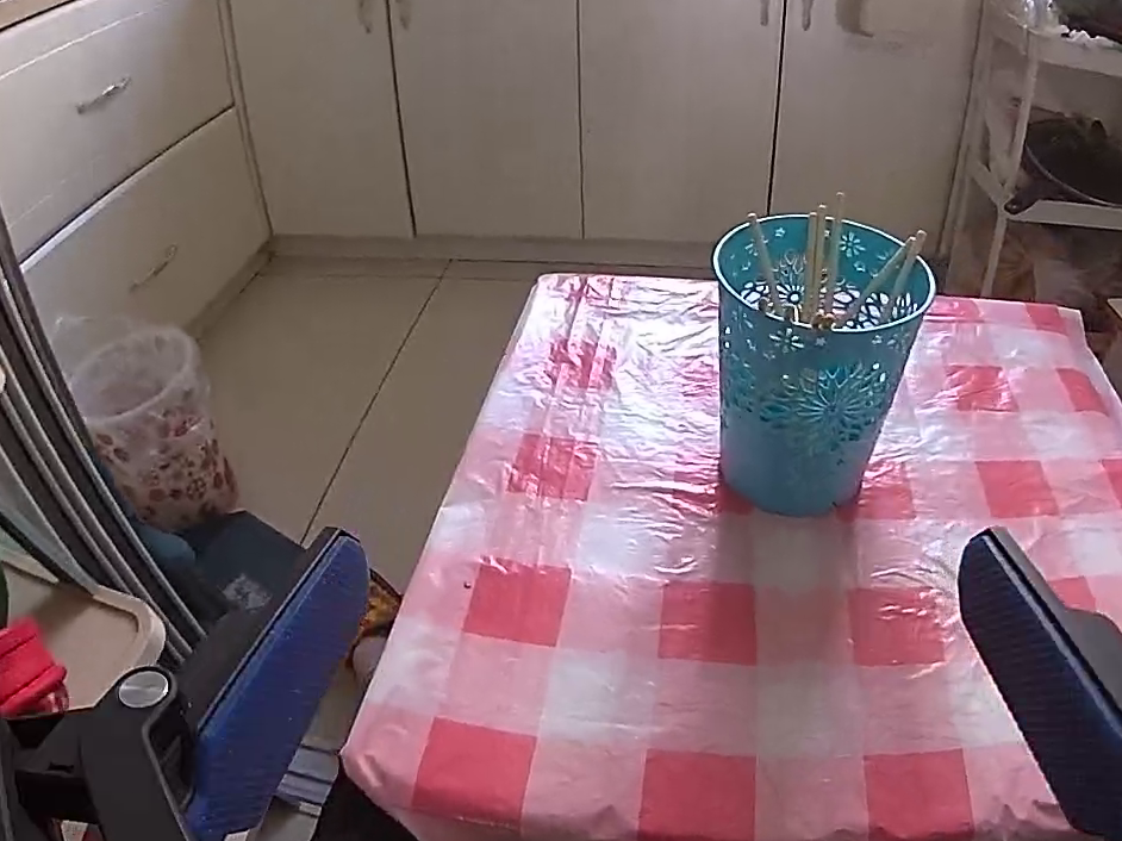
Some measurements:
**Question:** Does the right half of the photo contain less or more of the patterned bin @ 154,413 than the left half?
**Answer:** Less.

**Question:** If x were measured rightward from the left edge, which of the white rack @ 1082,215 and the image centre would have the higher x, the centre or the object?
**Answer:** The object.

